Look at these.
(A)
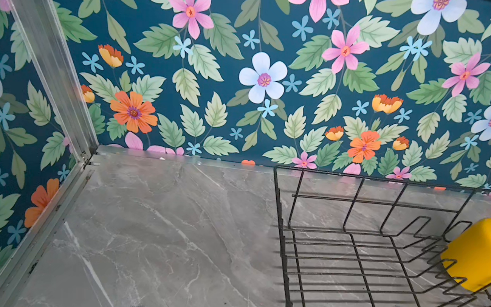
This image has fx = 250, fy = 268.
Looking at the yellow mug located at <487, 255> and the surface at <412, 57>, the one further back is the surface at <412, 57>.
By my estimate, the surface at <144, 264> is 15.3 inches from the camera.
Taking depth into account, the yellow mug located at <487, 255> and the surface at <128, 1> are 25.9 inches apart.
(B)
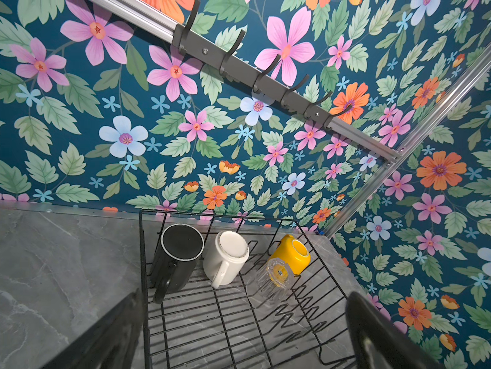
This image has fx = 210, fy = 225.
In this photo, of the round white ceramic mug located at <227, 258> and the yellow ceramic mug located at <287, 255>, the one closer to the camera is the round white ceramic mug.
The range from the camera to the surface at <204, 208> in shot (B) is 24.6 inches.
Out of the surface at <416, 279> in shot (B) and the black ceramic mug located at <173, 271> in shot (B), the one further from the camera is the surface at <416, 279> in shot (B).
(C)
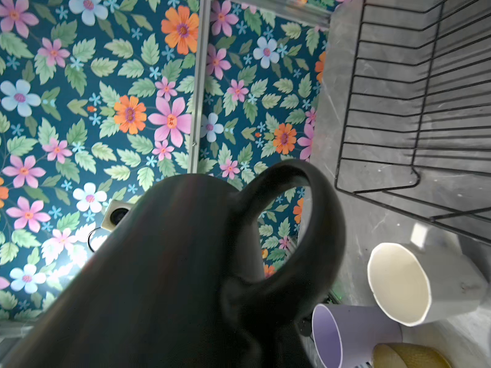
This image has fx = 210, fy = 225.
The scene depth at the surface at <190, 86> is 26.1 inches.
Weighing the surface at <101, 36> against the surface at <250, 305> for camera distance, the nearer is the surface at <250, 305>.
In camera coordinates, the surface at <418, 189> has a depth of 12.5 inches.
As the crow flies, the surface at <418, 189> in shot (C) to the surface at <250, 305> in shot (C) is 15.1 inches.
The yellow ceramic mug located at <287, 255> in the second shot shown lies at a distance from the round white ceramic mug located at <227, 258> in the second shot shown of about 6.6 inches.
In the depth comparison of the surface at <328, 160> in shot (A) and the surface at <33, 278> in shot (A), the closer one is the surface at <33, 278> in shot (A).
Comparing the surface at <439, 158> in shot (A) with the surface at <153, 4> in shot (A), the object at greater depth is the surface at <439, 158> in shot (A).
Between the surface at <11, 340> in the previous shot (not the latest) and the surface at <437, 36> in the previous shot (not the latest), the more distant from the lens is the surface at <437, 36> in the previous shot (not the latest).
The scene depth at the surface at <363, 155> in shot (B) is 28.4 inches.
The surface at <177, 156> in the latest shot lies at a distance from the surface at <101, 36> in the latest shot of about 14.4 inches.
